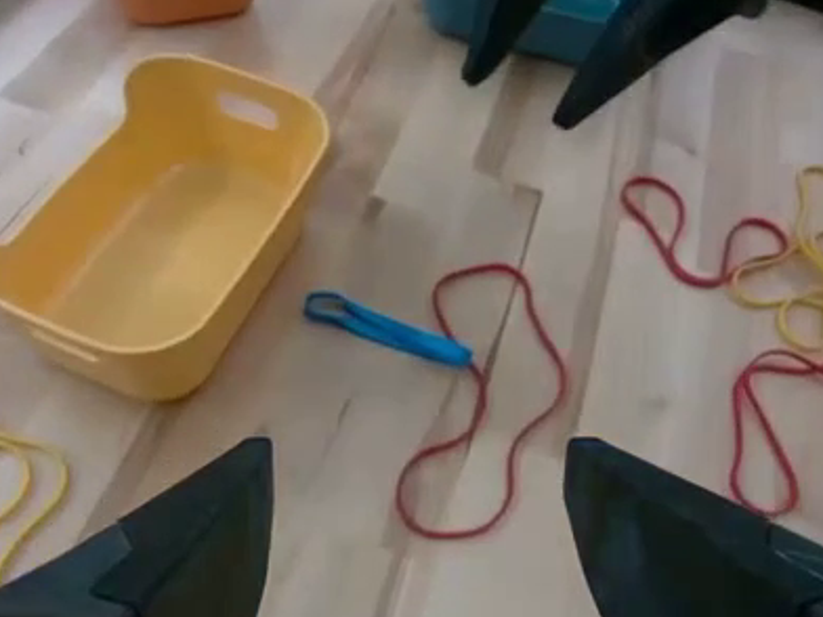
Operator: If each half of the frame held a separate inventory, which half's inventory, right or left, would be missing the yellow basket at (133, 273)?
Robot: right
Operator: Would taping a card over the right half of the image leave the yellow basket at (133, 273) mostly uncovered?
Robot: yes
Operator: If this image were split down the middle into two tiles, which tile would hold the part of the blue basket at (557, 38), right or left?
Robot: right
